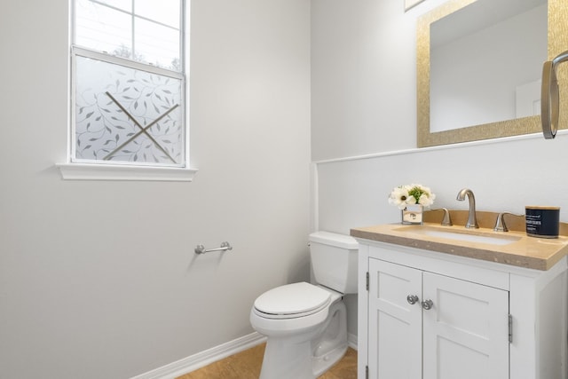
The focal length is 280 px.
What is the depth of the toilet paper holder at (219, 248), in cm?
173.8
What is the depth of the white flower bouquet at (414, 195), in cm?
137.6
